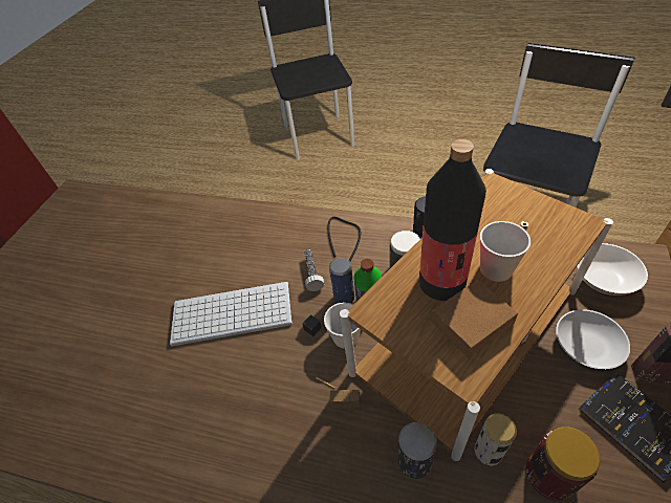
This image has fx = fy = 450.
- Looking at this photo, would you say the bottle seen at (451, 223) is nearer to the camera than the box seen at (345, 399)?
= Yes
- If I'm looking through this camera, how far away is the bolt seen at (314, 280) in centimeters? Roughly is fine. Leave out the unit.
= 113
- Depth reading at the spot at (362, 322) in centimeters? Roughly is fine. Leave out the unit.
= 81
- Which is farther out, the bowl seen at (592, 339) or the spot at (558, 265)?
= bowl seen at (592, 339)
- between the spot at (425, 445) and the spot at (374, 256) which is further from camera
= spot at (374, 256)
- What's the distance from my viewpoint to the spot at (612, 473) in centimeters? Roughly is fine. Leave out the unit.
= 83
